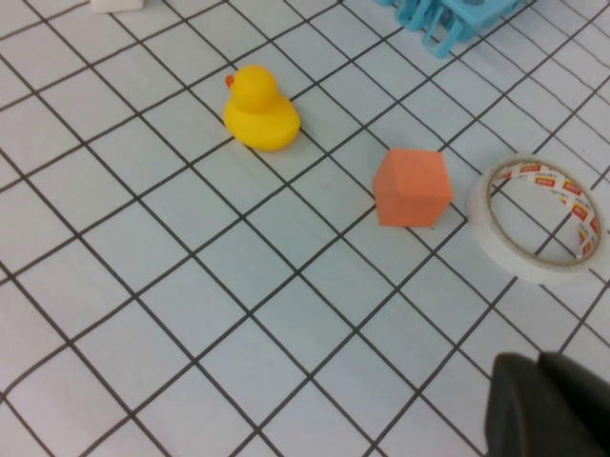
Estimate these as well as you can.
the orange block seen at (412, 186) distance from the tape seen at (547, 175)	0.13 m.
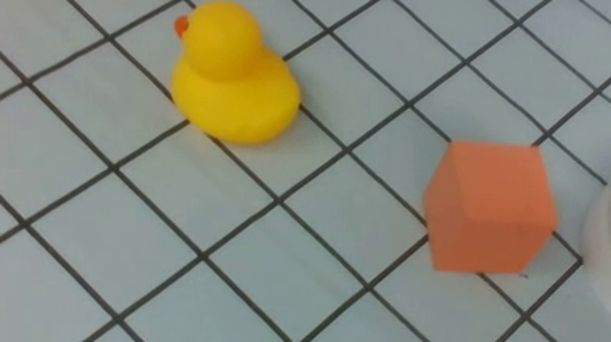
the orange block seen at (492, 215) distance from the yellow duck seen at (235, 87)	0.11 m.
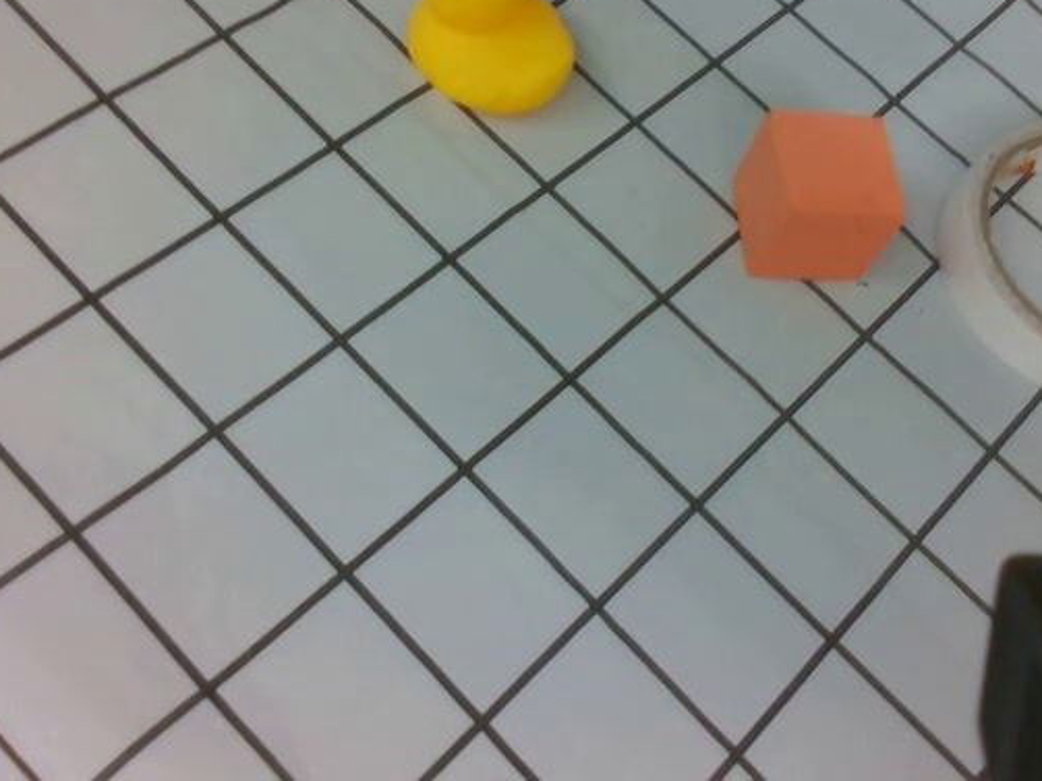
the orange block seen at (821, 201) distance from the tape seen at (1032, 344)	0.08 m.
